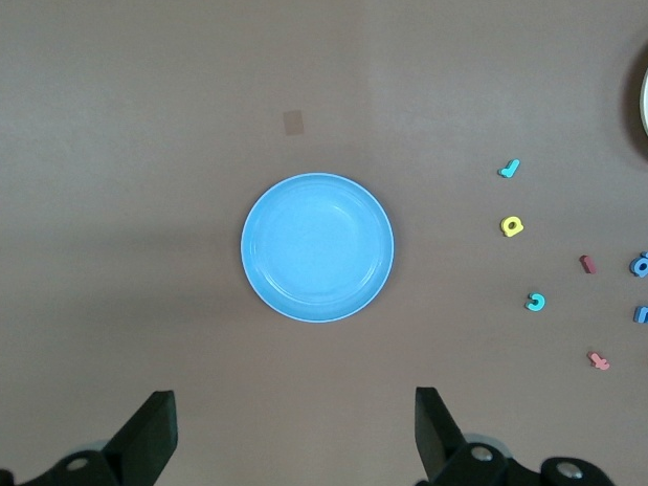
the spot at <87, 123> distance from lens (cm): 51
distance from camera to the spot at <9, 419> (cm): 59
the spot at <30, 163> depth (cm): 52
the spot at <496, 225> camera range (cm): 55
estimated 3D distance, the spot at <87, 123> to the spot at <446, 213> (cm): 48
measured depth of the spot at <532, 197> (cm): 55
